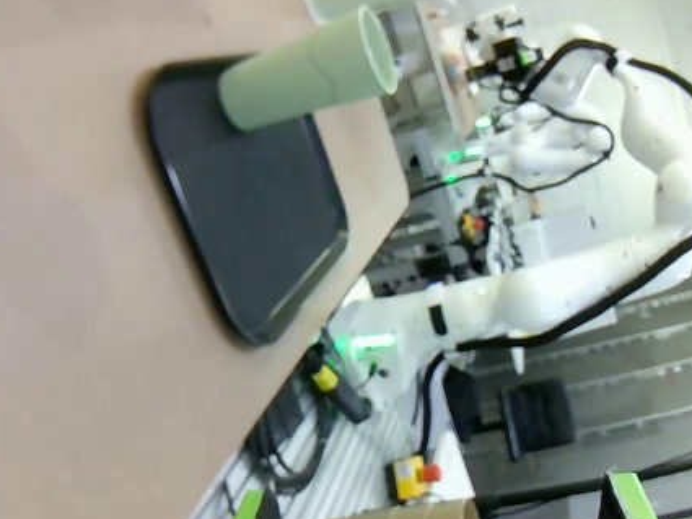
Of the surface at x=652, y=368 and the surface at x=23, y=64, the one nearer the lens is the surface at x=23, y=64.
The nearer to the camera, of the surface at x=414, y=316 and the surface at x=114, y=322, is the surface at x=114, y=322.
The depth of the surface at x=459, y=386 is 3008 millimeters.
